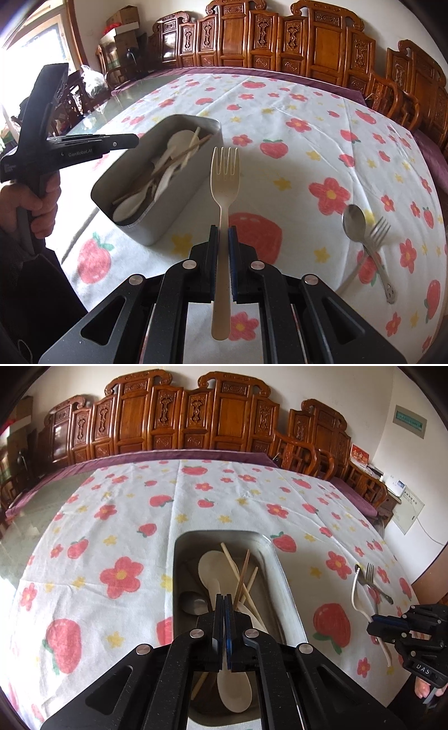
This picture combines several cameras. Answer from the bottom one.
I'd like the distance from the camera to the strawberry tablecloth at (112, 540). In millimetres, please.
Somewhere near 253 mm.
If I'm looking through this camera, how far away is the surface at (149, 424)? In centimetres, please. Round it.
84 cm.
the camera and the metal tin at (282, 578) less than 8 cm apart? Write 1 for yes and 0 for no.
0
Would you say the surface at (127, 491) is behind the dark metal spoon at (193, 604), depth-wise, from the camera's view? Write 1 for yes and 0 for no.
1
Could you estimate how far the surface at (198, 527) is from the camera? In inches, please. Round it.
The surface at (198, 527) sits about 12 in away.
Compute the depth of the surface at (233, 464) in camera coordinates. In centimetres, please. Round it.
55 cm.
